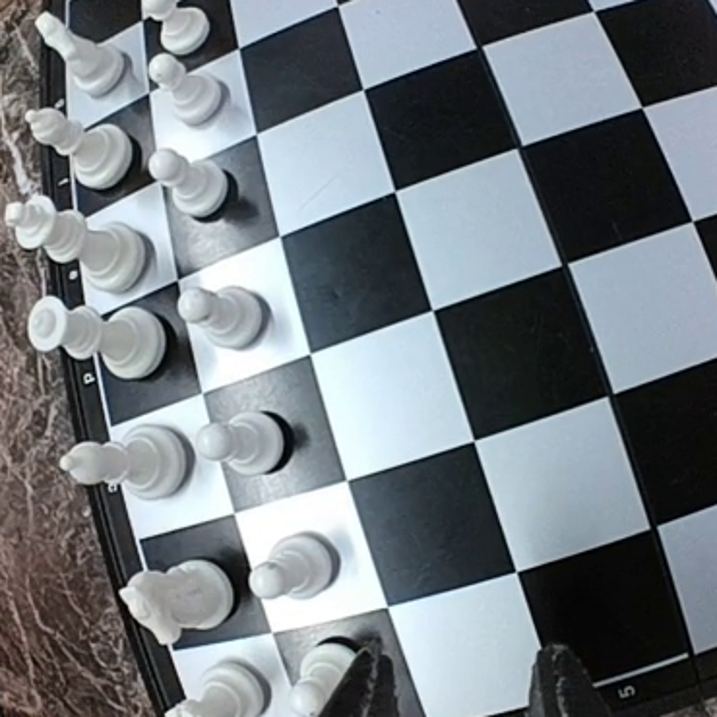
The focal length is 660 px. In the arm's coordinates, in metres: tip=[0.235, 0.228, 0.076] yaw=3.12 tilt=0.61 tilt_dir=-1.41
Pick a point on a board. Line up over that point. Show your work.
Board: at (675, 357)
Where the gripper would land: (492, 602)
Offset right in the picture ≈ 0.043 m
Offset up in the picture ≈ 0.055 m
Picture right, in the arm's axes = (cos(yaw), sin(yaw)) = (cos(3.12), sin(3.12)) = (-1.000, 0.022)
Picture up, in the arm's axes = (-sin(yaw), cos(yaw)) = (-0.022, -1.000)
Move = offset right × picture right + offset up × picture up = 0.043 × (-1.000, 0.022) + 0.055 × (-0.022, -1.000) = (-0.044, -0.054) m
New position = tip + move = (0.235, 0.228) + (-0.044, -0.054) = (0.191, 0.174) m
Length of the move = √((-0.044)² + (-0.054)²) = 0.070 m
Lined up already (within 0.02 m)? 0.070 ≥ 0.02, so no
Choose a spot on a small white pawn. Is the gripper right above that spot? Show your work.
Small white pawn: at (196, 92)
Where the gripper would land: (492, 602)
Offset right in the picture ≈ -0.079 m
Offset up in the picture ≈ 0.130 m
Picture right, in the arm's axes = (cos(yaw), sin(yaw)) = (cos(3.12), sin(3.12)) = (-1.000, 0.022)
Picture up, in the arm's axes = (-sin(yaw), cos(yaw)) = (-0.022, -1.000)
Move = offset right × picture right + offset up × picture up = -0.079 × (-1.000, 0.022) + 0.130 × (-0.022, -1.000) = (0.076, -0.132) m
New position = tip + move = (0.235, 0.228) + (0.076, -0.132) = (0.311, 0.096) m
Length of the move = √(0.076² + (-0.132)²) = 0.152 m
Lined up (within 0.02 m)? 0.152 ≥ 0.02, so no
